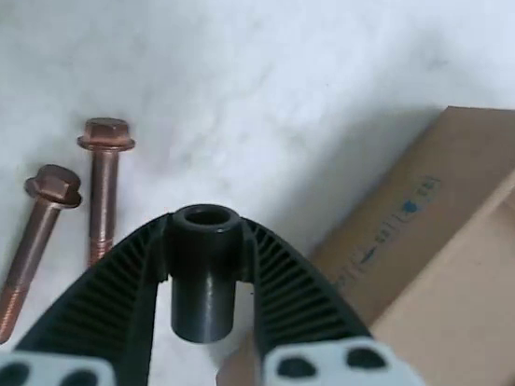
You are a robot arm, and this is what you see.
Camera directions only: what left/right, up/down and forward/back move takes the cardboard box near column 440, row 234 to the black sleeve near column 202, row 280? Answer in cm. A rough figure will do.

7 cm left; 1 cm down; 1 cm back

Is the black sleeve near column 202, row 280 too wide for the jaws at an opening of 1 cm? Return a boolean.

true

